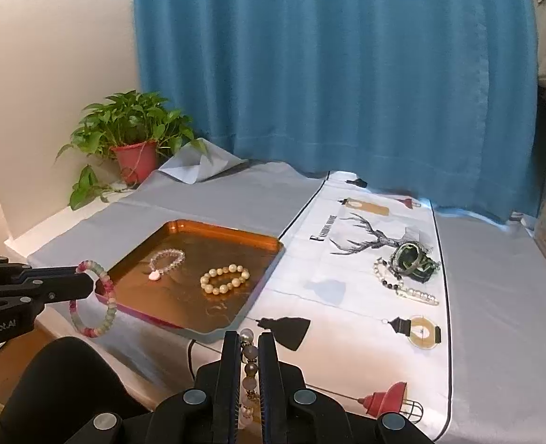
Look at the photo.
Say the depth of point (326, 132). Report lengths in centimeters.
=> 79.5 cm
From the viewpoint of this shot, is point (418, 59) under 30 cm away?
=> no
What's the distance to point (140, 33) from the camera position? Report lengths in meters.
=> 0.808 m
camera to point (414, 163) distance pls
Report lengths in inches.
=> 27.6 in
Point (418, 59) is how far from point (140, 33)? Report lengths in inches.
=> 35.3 in
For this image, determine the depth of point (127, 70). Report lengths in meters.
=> 0.841 m
